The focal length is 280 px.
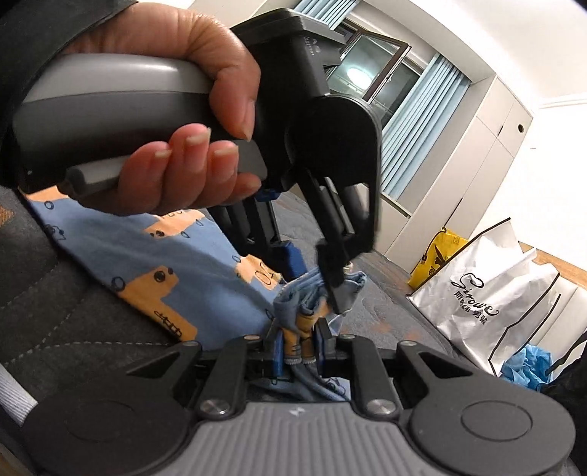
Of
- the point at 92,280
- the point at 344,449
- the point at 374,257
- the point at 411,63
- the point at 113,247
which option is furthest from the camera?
the point at 411,63

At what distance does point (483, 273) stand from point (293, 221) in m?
0.47

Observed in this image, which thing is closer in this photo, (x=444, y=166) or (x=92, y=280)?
(x=92, y=280)

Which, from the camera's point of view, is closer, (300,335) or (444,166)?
(300,335)

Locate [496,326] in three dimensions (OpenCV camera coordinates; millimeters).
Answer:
(456, 188, 492)

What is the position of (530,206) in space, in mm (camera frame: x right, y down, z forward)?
(1593, -260, 1414)

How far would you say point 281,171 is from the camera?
146mm

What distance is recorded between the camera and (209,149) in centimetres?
9.1

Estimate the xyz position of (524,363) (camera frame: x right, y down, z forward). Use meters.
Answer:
(0.688, 0.353, 0.566)

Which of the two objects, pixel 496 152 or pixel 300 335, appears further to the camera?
pixel 496 152

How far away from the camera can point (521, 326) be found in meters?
0.50

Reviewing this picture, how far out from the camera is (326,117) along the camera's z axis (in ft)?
0.42

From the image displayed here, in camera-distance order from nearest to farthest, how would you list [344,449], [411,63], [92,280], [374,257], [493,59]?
1. [344,449]
2. [92,280]
3. [374,257]
4. [493,59]
5. [411,63]

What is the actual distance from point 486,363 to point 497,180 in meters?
1.98

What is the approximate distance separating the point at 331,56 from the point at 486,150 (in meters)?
2.31

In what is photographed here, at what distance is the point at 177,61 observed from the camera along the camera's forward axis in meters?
0.09

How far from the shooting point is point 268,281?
0.773ft

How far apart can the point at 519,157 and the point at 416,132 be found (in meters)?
0.95

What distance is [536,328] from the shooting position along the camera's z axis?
0.51 metres

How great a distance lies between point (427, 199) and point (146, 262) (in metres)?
2.06

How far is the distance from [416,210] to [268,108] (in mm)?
2004

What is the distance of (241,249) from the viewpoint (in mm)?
195

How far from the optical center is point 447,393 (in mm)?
53
